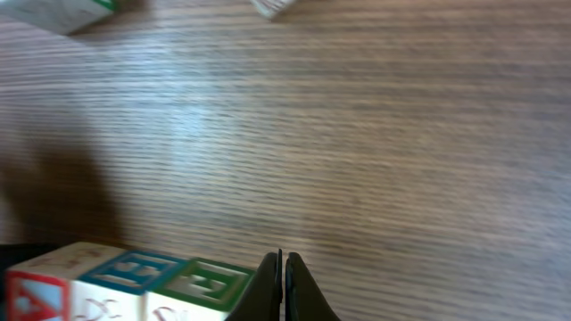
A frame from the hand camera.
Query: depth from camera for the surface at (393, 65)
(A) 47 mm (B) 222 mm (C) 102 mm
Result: (C)
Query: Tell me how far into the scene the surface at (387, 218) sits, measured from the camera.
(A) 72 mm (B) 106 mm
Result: (B)
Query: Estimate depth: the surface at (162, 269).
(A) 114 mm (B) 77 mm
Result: (A)
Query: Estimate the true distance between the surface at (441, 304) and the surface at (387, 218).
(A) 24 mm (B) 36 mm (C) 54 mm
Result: (B)
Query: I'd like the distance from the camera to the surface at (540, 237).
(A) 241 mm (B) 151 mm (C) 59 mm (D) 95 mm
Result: (D)
